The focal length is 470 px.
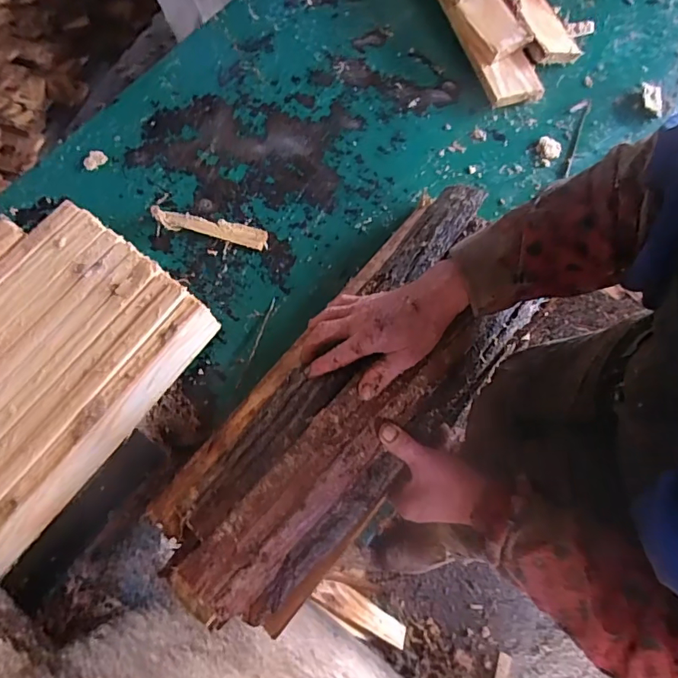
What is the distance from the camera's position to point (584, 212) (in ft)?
1.369

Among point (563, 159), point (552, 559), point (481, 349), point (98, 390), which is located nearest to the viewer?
point (552, 559)

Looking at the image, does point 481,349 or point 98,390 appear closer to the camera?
point 98,390

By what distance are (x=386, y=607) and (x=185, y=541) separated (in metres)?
0.945

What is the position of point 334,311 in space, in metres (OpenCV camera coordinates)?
(-0.005, -0.029, 0.500)

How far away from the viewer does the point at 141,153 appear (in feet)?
2.210

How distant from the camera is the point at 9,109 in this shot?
1272mm

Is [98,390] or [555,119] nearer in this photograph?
[98,390]

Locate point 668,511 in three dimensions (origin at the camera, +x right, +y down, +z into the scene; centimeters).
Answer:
(20.8, 10.9, 29.9)

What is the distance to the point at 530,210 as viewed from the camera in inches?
17.07

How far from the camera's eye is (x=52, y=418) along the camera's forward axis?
45.7 centimetres

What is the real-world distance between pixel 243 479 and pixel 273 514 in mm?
47

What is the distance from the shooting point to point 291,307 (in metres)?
0.597

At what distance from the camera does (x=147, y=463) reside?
526 millimetres

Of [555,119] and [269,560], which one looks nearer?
[269,560]

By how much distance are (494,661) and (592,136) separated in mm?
1207

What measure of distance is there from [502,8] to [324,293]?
525mm

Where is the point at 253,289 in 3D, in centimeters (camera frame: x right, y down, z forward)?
(-10.9, -6.3, 60.1)

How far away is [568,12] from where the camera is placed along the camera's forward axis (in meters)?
0.757

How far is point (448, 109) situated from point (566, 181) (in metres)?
0.318

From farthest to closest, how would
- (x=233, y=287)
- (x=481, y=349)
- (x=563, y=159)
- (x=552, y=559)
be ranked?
(x=563, y=159)
(x=233, y=287)
(x=481, y=349)
(x=552, y=559)

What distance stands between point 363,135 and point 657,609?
2.047 feet

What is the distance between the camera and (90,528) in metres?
0.506
